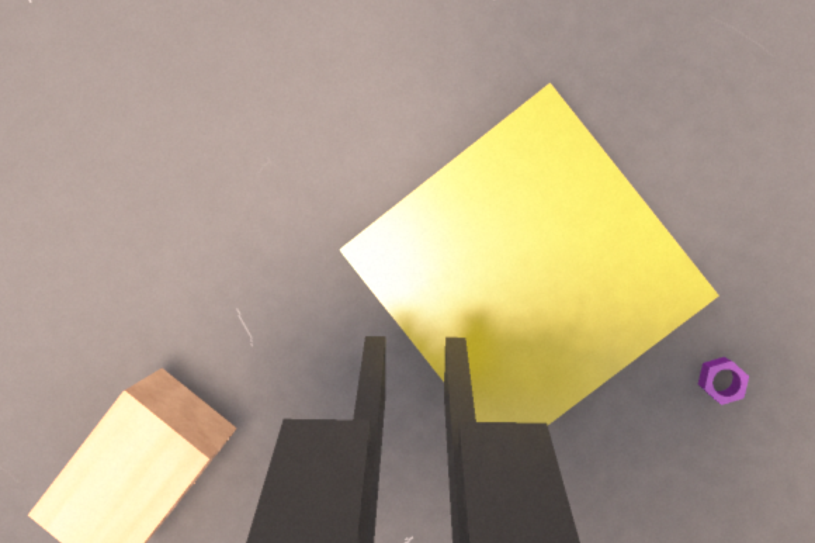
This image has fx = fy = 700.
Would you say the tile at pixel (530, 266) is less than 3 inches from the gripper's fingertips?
Yes
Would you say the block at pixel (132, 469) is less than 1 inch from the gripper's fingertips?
No
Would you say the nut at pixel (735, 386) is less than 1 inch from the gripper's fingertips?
No
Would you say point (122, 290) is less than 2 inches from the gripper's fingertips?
No
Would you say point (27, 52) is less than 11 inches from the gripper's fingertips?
Yes
